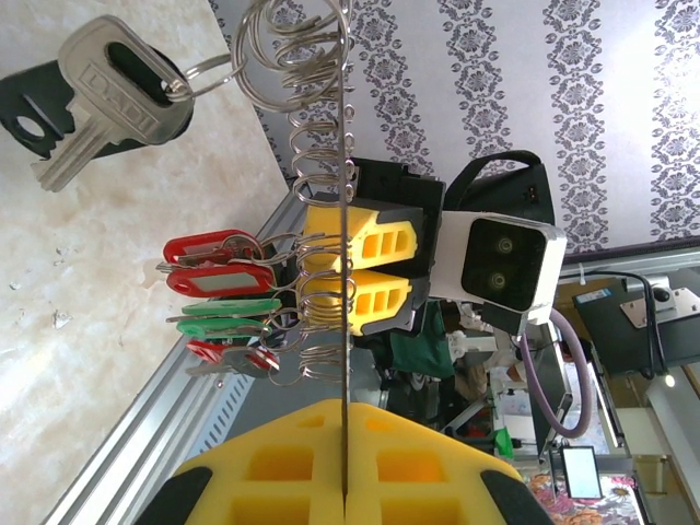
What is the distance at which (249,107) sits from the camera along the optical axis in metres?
0.68

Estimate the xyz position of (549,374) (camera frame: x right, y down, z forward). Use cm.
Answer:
(40.7, 21.3, 84.1)

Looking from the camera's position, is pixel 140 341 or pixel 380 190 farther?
pixel 140 341

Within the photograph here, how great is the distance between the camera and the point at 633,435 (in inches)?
175.70

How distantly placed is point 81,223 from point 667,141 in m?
0.80

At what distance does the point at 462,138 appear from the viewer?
2.365ft

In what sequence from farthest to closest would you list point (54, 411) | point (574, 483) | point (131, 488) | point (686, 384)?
point (686, 384)
point (574, 483)
point (131, 488)
point (54, 411)

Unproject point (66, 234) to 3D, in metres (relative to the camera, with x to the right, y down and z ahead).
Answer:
(-0.234, -0.027, 0.360)

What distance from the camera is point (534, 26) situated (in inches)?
24.03

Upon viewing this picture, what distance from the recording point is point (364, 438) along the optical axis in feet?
0.24

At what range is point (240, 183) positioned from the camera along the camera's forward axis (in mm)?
619

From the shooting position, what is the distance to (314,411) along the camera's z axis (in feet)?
0.28

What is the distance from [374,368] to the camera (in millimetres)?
1008

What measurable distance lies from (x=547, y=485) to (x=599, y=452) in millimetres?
493

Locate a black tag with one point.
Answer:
(44, 96)

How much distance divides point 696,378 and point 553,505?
2351 mm

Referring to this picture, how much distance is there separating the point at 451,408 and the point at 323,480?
3585mm

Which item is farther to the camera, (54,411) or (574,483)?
(574,483)
